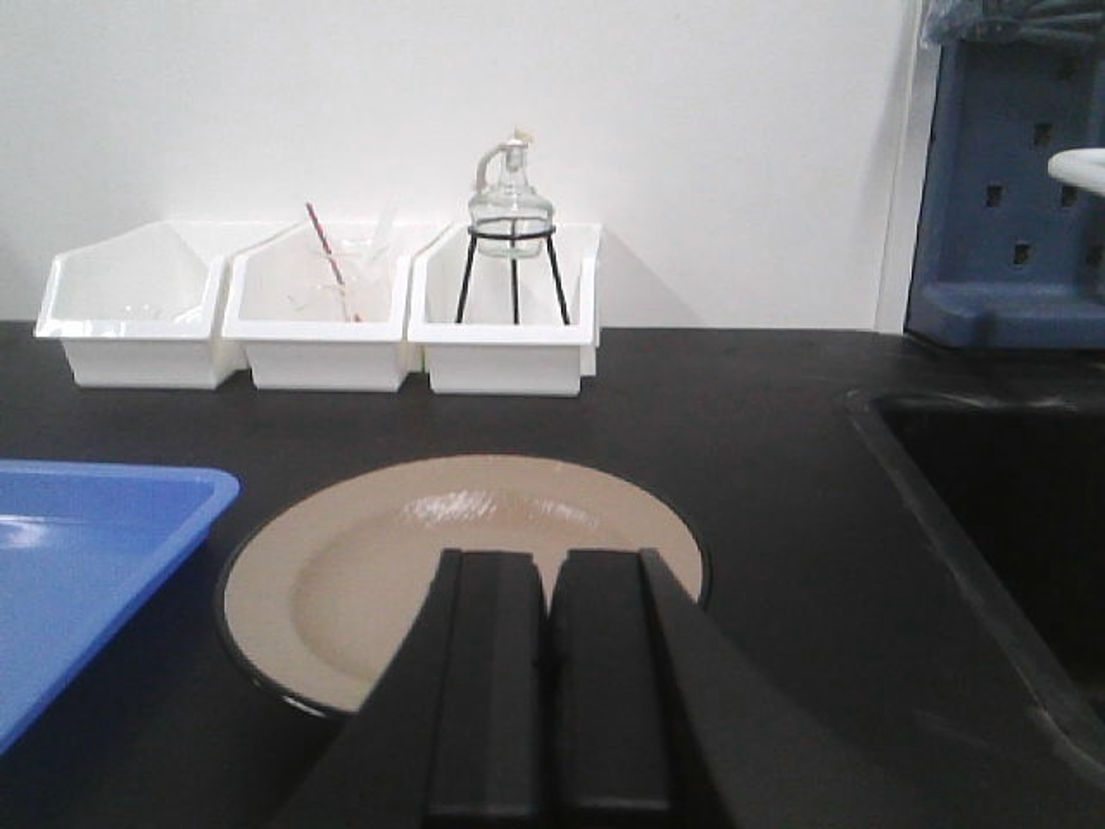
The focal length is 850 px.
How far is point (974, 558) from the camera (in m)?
0.482
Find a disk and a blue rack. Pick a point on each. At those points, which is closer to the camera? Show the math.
Disk: at (399, 579), depth ≈ 42.7 cm
Blue rack: at (1010, 192), depth ≈ 80.5 cm
Comparison: 42.7 < 80.5
Closer: disk
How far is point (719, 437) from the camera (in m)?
0.643
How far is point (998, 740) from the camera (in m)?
0.358
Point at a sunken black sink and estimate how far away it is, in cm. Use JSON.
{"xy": [1002, 501], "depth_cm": 68.7}
